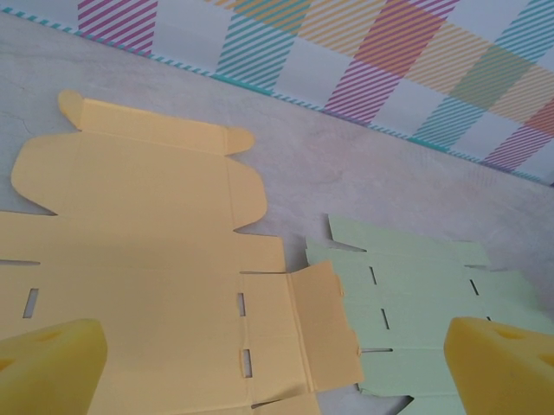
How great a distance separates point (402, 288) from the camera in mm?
355

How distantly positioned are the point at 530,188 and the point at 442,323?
452 millimetres

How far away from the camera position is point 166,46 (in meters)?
0.444

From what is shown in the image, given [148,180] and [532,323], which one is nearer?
[148,180]

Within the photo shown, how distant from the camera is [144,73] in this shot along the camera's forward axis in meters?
0.406

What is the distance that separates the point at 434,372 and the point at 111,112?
396 mm

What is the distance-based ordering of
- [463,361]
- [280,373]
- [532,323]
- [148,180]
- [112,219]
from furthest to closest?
[532,323] → [148,180] → [112,219] → [280,373] → [463,361]

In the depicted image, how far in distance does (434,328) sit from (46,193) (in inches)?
14.69

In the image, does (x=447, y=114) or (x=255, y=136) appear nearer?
(x=255, y=136)

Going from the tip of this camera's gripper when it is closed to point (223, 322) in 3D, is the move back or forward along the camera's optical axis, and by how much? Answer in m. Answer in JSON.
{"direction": "forward", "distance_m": 0.168}

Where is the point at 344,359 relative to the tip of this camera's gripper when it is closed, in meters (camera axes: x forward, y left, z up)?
(0.152, -0.052, -0.074)

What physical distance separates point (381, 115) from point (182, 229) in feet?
1.313

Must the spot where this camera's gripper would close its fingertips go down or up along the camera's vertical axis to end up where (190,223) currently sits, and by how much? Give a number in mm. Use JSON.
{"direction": "up", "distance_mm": 22}

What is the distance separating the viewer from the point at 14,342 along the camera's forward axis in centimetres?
7.6

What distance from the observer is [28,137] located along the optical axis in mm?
294

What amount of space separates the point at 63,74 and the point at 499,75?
0.589 m

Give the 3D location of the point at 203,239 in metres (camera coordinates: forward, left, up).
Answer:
(0.299, 0.060, -0.027)

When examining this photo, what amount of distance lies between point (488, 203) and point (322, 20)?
1.239ft

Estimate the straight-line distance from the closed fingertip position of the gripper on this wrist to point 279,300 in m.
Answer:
0.203

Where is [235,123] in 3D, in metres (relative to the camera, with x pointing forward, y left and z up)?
(0.414, 0.045, 0.104)

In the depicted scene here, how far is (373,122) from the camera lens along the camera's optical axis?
56.2cm

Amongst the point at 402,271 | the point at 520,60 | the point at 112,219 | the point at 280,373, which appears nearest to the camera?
the point at 280,373

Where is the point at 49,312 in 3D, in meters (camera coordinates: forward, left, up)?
(0.221, 0.146, -0.068)

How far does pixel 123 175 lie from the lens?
1.009 feet

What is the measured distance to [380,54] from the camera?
1.551 ft

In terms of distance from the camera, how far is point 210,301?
0.267 meters

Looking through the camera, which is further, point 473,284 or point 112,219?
point 473,284
